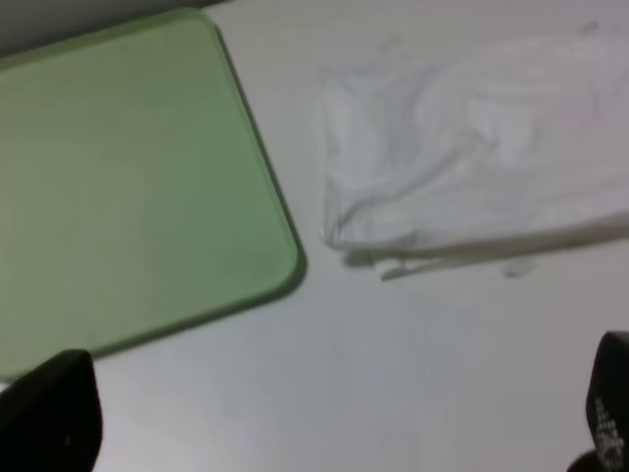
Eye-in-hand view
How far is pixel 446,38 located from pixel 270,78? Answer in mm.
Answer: 186mm
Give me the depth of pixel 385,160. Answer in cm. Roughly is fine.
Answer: 54cm
